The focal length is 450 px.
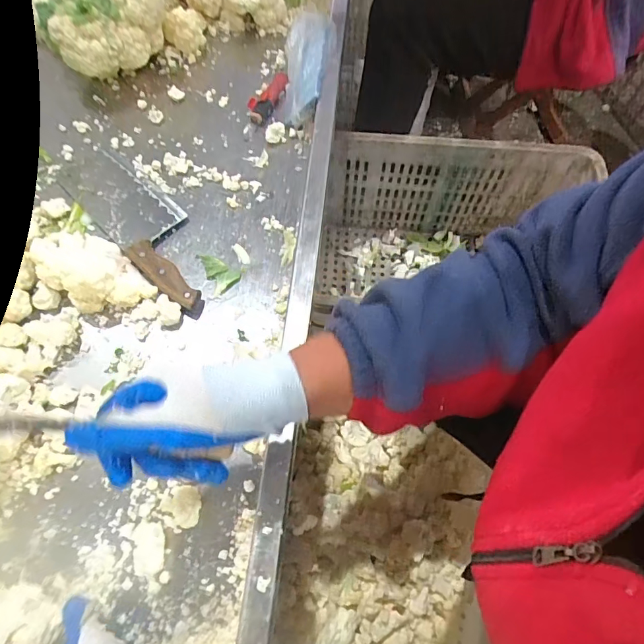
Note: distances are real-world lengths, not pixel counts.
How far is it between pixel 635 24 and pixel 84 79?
976 millimetres

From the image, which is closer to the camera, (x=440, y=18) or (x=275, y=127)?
(x=275, y=127)

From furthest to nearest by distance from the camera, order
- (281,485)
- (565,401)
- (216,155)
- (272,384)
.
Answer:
(216,155)
(281,485)
(272,384)
(565,401)

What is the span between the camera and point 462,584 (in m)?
0.60

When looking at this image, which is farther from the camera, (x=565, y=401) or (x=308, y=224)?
(x=308, y=224)

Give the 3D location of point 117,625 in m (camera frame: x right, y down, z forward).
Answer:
(-0.189, 0.281, 0.415)

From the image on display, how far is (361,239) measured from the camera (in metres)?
1.07

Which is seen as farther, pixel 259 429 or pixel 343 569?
pixel 343 569

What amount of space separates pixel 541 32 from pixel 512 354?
0.72 m

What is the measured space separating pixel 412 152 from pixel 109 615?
2.744 feet

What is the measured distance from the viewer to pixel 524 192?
36.95 inches

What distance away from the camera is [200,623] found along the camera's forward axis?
0.41 metres

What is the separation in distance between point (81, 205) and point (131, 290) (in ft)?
0.61

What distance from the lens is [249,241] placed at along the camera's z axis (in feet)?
1.97

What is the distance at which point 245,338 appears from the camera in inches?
21.05

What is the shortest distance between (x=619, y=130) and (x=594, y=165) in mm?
575

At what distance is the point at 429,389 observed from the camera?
32.5cm

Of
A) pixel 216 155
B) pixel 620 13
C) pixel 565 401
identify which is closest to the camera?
pixel 565 401

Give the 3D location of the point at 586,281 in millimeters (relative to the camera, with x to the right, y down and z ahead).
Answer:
(167, -26, 283)

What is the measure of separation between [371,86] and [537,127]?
0.60 meters

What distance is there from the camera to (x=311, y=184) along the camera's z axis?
55.5cm

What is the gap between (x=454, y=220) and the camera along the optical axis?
1.04 meters

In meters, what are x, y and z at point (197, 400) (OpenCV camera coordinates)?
(-0.081, 0.051, 0.291)
